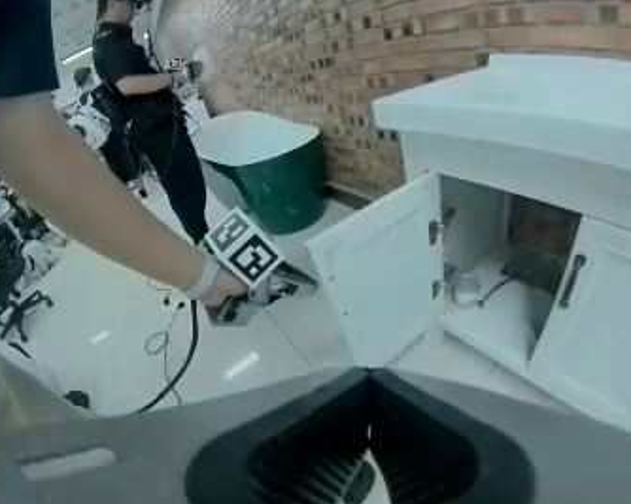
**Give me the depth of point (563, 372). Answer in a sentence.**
Relative to the camera, point (563, 372) sits at a depth of 45.5 centimetres.

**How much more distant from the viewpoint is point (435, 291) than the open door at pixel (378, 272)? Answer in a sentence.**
Taking the open door at pixel (378, 272) as the reference, point (435, 291) is farther away by 15.1 centimetres.

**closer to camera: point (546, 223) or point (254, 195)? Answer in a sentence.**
Weighing point (546, 223) against point (254, 195) for camera distance, the nearer is point (546, 223).

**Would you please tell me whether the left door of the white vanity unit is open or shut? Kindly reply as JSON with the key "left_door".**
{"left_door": "open"}

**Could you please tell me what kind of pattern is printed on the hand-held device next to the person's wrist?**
Black-and-white square markers

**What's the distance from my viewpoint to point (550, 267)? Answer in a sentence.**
From the lens, point (550, 267) is about 75.3 centimetres away.

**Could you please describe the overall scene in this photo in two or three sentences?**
A bright indoor space with a pale tiled floor and a brick-patterned wall holds a white vanity unit and a green tub. In the foreground, a person's arm holds a device bearing black-and-white square markers, and dark gripper parts fill the bottom edge. Another person in dark clothing stands in the background, with cables lying on the floor.

